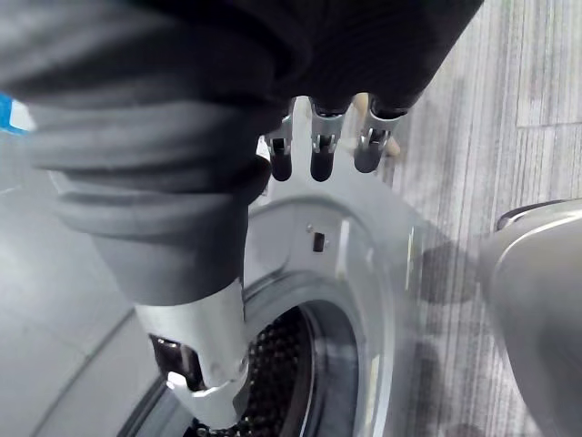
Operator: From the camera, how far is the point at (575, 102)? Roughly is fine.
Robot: About 48 cm from the camera.
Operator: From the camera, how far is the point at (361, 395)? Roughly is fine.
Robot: About 37 cm from the camera.
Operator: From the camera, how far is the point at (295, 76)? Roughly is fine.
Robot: About 6 cm from the camera.
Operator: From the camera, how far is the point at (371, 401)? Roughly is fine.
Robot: About 38 cm from the camera.
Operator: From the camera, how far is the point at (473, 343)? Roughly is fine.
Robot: About 54 cm from the camera.
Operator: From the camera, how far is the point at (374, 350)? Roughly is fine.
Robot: About 37 cm from the camera.
